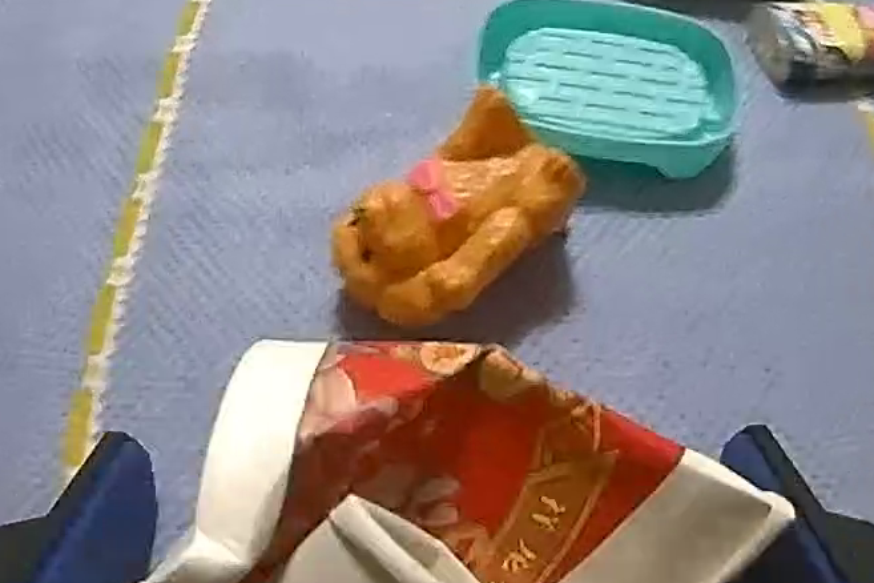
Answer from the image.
With the camera held level facing north, which way from centre lies the teal soap dish seen at (611,84), east or west?

east

Relative to the teal soap dish seen at (611,84), is steering to the left a move toward or away from it?

away from

